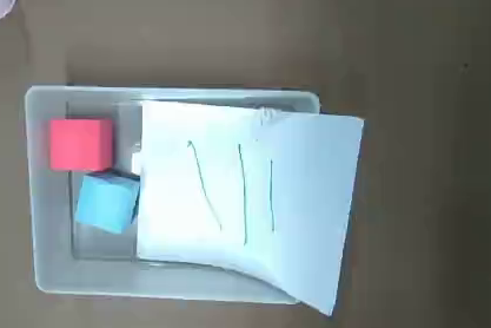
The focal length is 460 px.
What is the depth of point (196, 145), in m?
0.599
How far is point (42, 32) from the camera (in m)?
0.582
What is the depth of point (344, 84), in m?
0.577
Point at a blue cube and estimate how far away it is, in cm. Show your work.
Pixel: (106, 202)
Edges: (102, 230), (113, 171)
Size in pixels = √((113 - 102)² + (230 - 171)²) = 60 px
Real size ≈ 7.9 cm
Depth = focal length × real size / size in pixels = 460 × 7.9 / 60 = 60.6 cm
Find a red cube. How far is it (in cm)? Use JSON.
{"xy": [81, 144], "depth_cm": 54.6}
